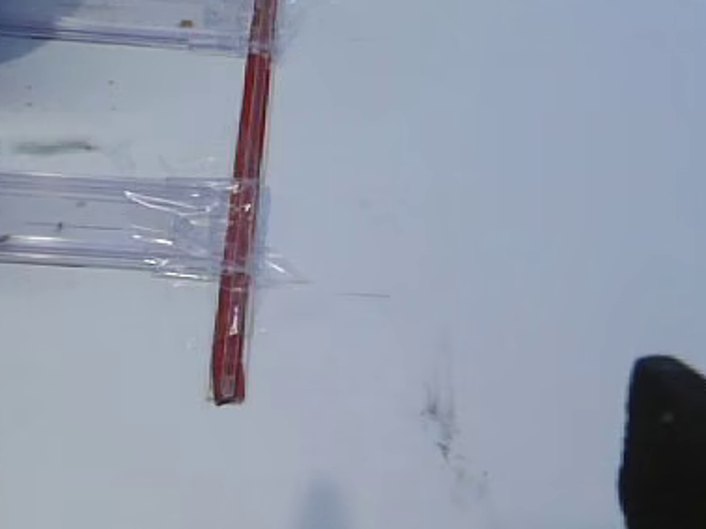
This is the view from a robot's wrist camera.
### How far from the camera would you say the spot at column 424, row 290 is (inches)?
~12 in.

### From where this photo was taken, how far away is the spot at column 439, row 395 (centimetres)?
~29 cm.

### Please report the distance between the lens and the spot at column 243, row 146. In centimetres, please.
~33 cm.

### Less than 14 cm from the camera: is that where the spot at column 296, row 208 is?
No.

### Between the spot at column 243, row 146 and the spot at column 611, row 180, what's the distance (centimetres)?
~14 cm.

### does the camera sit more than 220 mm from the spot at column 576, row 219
Yes.

